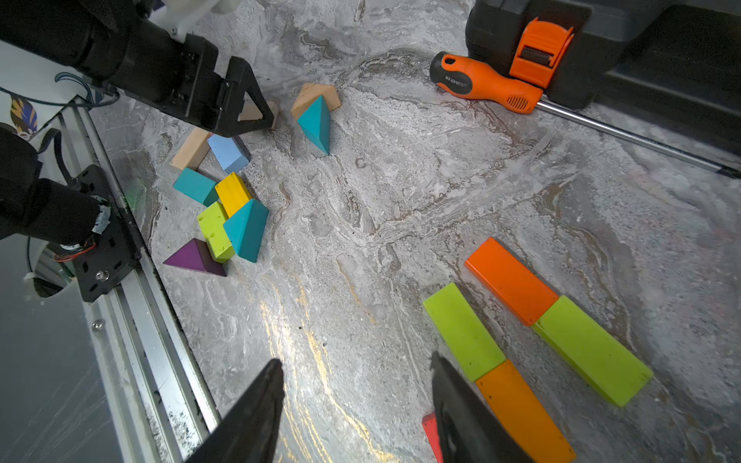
Q1. what's the forward distance to the orange block near (511, 280) from the fingertips along the gripper's pointing direction
Report lengths in cm. Just the number.
A1. 9.7

Q2. what's the side-to-side gap from the fingers to the lime block near (591, 348)
Report lengths in cm. Just the number. Count right as positive.
A2. +15.3

Q3. Along the gripper's pointing direction, how far is the fingertip plane from the lime block near (591, 348)? Report lengths in cm. Just the number.
A3. 5.8

Q4. Do I correct left or right to get aligned with the orange block near (511, 280)?
A4. right

